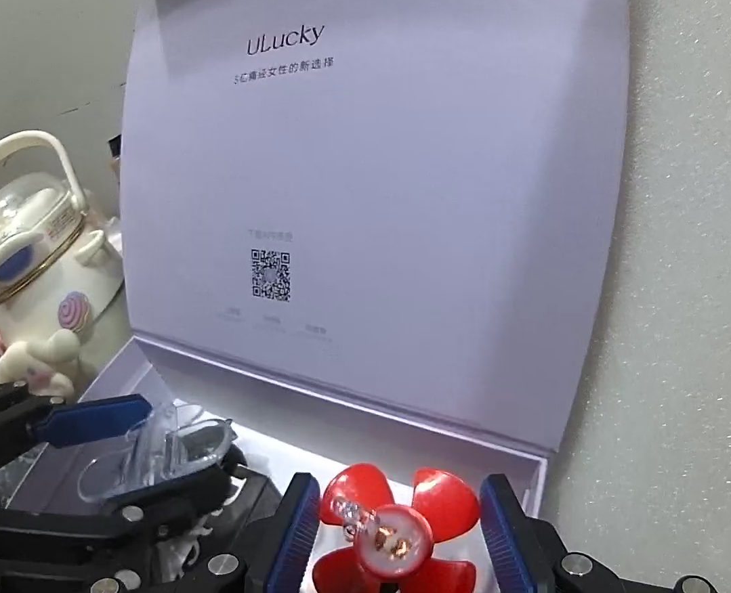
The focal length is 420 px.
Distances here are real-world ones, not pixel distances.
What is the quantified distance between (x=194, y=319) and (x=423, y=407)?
11.3cm

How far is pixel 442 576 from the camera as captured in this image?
9.0cm

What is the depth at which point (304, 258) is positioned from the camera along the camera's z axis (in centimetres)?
14.6

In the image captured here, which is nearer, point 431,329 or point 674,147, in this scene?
point 674,147

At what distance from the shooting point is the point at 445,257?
123mm

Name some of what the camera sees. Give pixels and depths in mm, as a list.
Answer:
- red flower [402, 545]: 83 mm

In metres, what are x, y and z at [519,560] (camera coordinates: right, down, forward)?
(0.030, 0.052, 0.066)

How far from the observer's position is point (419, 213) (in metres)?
0.123

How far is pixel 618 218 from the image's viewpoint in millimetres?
97

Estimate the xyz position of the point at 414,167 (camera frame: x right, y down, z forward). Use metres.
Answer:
(0.014, -0.039, 0.121)

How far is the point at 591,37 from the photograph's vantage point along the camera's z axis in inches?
3.43

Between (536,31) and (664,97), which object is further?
(536,31)

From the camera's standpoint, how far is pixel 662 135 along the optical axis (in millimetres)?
74

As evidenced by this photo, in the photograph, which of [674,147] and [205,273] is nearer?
[674,147]

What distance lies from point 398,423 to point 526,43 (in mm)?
134

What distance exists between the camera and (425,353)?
0.134 meters

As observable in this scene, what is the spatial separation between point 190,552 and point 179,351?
0.098m

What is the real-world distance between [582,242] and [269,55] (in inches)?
4.90
